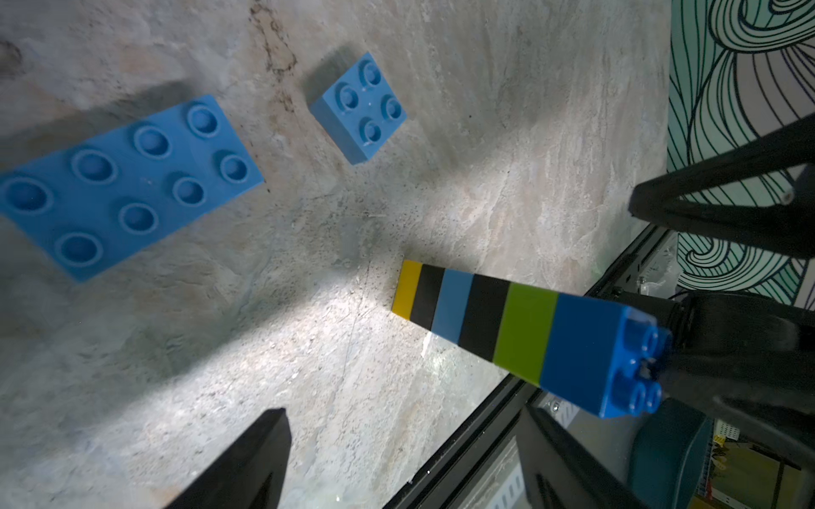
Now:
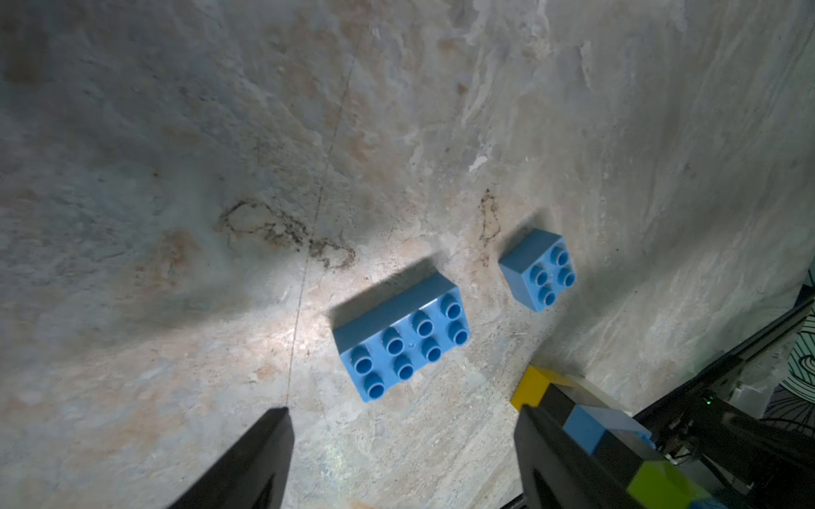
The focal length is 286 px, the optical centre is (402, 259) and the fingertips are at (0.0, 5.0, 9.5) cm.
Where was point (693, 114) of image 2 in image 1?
out of view
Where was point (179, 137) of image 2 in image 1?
out of view
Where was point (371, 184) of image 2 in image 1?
out of view
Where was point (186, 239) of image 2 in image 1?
out of view
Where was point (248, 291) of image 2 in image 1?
out of view
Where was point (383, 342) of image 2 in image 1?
[65, 159]
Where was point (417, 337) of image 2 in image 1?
[141, 159]
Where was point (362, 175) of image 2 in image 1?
out of view
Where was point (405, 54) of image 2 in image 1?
out of view
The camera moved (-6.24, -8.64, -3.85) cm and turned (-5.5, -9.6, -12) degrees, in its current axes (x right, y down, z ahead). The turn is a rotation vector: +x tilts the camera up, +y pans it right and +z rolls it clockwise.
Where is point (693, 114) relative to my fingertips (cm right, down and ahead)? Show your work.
In image 1: out of view, so can't triangulate
Depth: about 19.8 cm
Right of the camera: about 20.2 cm
Down from the camera: about -9.4 cm
From the fingertips = (right, down, depth) - fingertips = (20.2, -9.4, 19.8) - (0.0, 5.0, 9.5) = (20.2, -14.4, 10.3) cm
Would the fingertips close on that exact spot? no
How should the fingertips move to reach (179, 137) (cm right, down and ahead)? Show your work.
In image 1: out of view, so can't triangulate
Depth: about 9.8 cm
Right of the camera: about -7.6 cm
Down from the camera: about -3.9 cm
From the fingertips = (right, down, depth) - fingertips = (-7.6, -3.9, 9.8) - (0.0, 5.0, 9.5) = (-7.6, -8.9, 0.3) cm
Would the fingertips close on that exact spot? no
